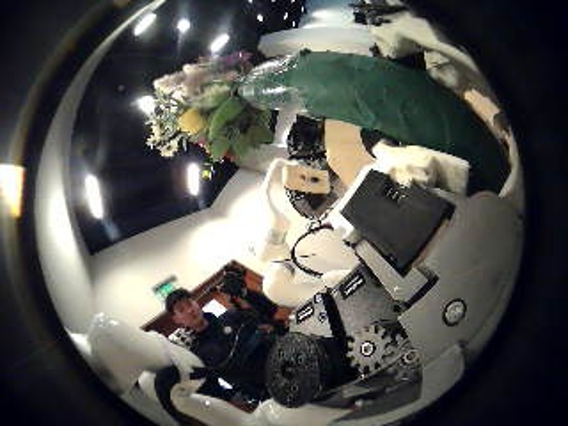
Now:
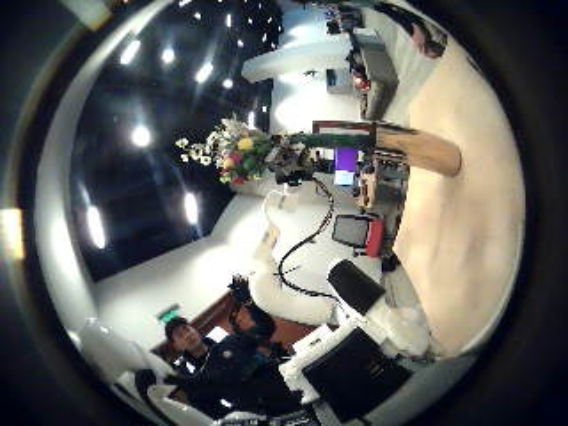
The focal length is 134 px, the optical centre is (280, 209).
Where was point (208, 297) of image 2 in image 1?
[207, 269]
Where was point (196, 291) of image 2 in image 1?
[195, 264]
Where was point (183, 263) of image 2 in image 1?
[183, 234]
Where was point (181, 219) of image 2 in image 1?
[183, 190]
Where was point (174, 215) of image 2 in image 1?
[176, 186]
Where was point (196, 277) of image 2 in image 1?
[195, 249]
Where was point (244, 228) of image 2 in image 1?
[245, 202]
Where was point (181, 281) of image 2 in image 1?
[181, 252]
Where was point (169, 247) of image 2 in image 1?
[169, 218]
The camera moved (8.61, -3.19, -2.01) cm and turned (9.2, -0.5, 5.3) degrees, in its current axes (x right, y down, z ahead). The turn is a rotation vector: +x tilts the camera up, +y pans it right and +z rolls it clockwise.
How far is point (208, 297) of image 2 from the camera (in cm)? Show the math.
Same point in image 1: (207, 269)
Lens distortion: too large to triangulate
Depth ~ 153.9 cm
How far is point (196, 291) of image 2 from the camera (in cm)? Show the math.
Same point in image 1: (195, 264)
Lens distortion: too large to triangulate
Depth ~ 156.8 cm
